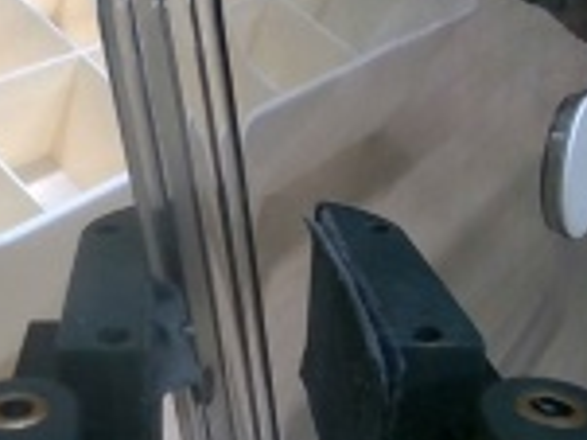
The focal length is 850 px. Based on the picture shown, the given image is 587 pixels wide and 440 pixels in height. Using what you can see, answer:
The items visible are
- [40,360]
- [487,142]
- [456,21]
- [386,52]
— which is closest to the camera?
[40,360]

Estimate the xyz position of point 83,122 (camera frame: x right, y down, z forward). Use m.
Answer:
(-0.073, -0.034, 0.284)

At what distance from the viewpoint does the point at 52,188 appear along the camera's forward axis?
0.289 metres

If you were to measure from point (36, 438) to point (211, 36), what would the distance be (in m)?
0.042

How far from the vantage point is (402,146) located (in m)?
0.187

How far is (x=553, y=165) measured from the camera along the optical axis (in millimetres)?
260

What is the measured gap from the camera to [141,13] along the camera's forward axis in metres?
0.084

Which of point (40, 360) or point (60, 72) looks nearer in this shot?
point (40, 360)

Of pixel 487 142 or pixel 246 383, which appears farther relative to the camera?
pixel 487 142

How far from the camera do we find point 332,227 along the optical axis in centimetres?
10.3

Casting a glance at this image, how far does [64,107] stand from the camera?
0.279m

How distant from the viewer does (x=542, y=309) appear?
0.851 ft

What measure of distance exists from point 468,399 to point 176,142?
0.037 m

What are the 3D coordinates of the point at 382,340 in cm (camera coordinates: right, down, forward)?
(0.8, 1.1, 8.1)

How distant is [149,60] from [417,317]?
0.120 ft

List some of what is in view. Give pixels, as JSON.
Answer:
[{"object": "white round knob", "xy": [573, 165]}]

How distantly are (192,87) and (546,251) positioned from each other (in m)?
0.197

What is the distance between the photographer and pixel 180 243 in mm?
89
